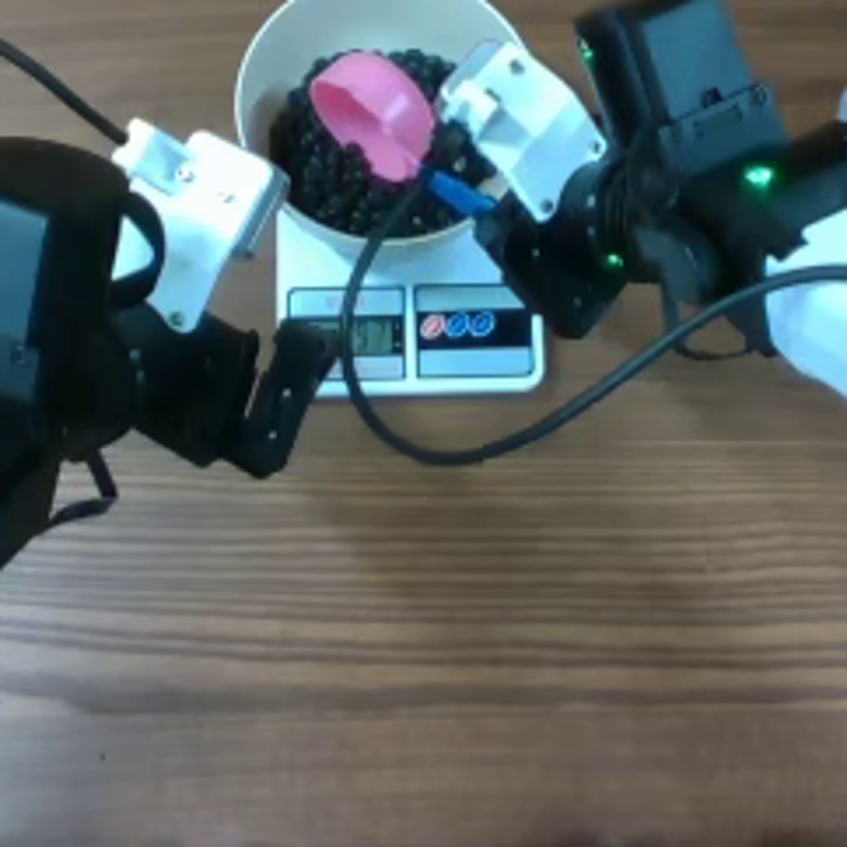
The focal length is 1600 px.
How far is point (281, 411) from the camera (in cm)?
67.1
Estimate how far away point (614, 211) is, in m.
0.707
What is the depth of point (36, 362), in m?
0.546
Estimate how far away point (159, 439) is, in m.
0.679
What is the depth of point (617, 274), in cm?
73.1
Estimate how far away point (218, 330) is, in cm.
65.1
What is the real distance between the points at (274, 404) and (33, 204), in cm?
17.3
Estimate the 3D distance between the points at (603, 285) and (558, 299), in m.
0.027
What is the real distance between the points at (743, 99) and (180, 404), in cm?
26.2
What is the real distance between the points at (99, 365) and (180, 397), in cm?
6.1
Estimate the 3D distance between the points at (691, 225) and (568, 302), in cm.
15.3
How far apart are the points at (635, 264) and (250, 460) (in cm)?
19.1
